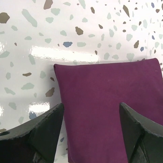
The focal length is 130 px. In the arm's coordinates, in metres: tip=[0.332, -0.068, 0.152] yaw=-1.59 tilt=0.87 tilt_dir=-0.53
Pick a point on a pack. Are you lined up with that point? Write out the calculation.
Pack: pixel (110, 91)
Spot straight below the gripper: (65, 90)
Error right in the picture: about 0.098 m
Error up in the picture: about -0.010 m
Picture right, in the arm's axes = (cos(yaw), sin(yaw)) = (cos(-1.59), sin(-1.59)) = (-0.019, -1.000)
Picture up, in the arm's axes = (-sin(yaw), cos(yaw)) = (1.000, -0.019)
Move = error right * picture right + error up * picture up = 0.098 * (-0.019, -1.000) + (-0.010) * (1.000, -0.019) = (-0.012, -0.098) m
Goal = tip + move = (0.332, -0.068) + (-0.012, -0.098) = (0.320, -0.166) m
Distance to move = sqrt((-0.012)^2 + (-0.098)^2) = 0.099 m
Lined up (within 0.02 m)? 0.099 >= 0.02, so no
